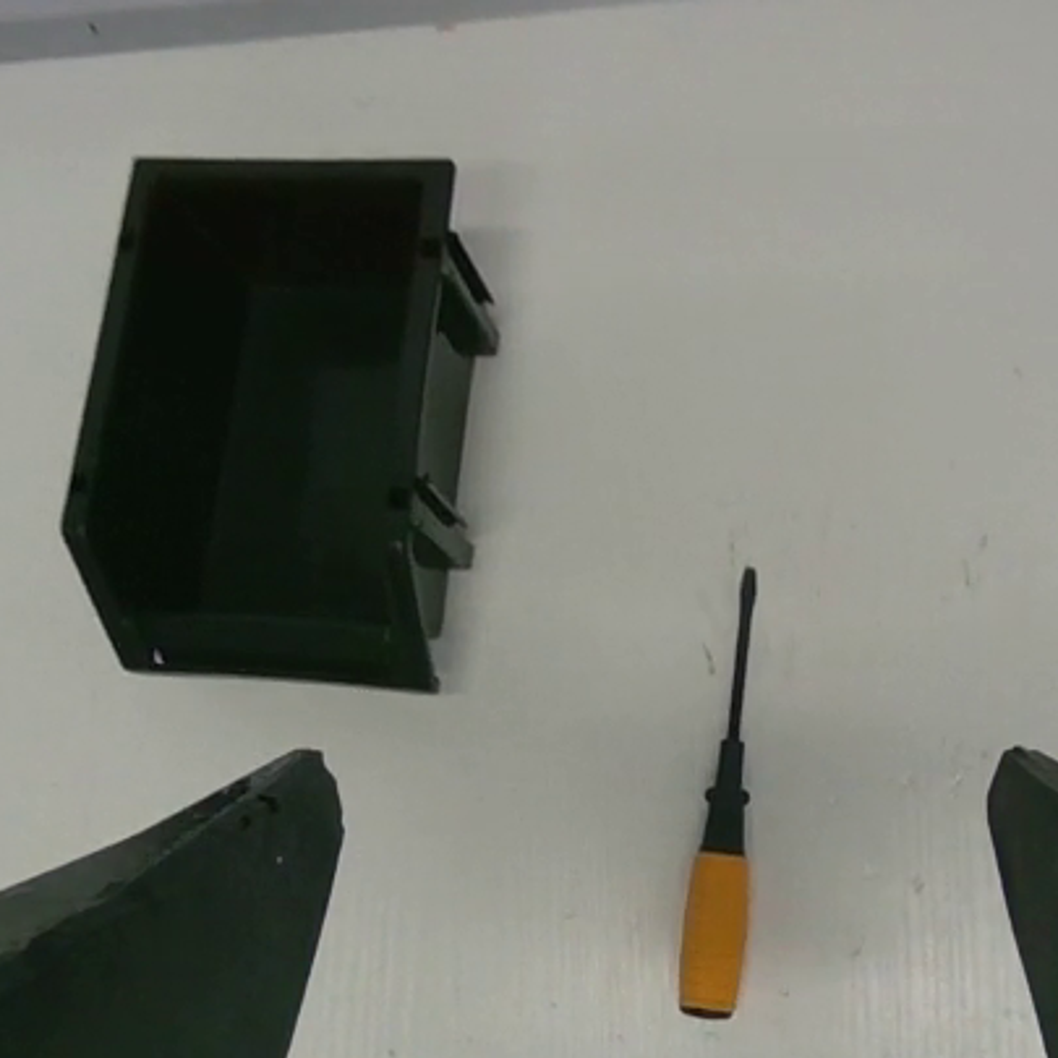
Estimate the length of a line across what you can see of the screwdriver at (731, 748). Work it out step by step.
Real size ≈ 16.0 cm
Endpoints: (707, 1018), (748, 567)
Apparent size = √((748 - 707)² + (1018 - 567)²) = 453 px
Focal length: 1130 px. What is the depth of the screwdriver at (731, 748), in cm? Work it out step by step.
Distance from the camera = focal length × real size / apparent size = 1130 × 16.0 / 453 = 39.9 cm
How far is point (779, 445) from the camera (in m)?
0.434
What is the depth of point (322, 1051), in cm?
40.4
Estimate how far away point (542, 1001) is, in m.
0.400
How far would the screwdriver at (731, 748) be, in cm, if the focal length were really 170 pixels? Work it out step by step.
Distance from the camera = focal length × real size / apparent size = 170 × 16.0 / 453 = 6.0 cm
